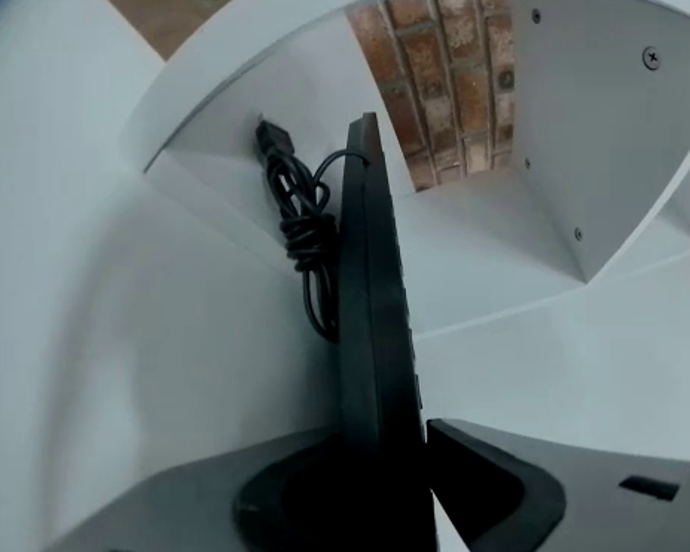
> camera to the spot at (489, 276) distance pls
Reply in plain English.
The z-distance from the camera to the spot at (489, 276) is 0.227 metres.
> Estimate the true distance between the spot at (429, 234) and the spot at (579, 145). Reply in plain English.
The 3D distance between the spot at (429, 234) and the spot at (579, 145) comes to 0.205 metres.
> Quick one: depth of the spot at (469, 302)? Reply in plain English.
In this image, the depth of the spot at (469, 302) is roughly 0.226 metres.
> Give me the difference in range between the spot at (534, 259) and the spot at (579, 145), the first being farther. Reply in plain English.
Depth-wise, the spot at (534, 259) exceeds the spot at (579, 145) by 0.080 metres.
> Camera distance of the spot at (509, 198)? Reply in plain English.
The depth of the spot at (509, 198) is 0.259 metres.
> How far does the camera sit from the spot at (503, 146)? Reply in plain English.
Measured from the camera, the spot at (503, 146) is 0.336 metres away.
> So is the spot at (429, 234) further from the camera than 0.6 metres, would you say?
nope
